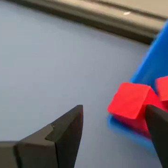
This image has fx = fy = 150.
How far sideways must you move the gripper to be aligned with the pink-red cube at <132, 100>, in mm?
Right by 15 millimetres
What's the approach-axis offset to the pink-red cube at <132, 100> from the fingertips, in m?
0.008 metres
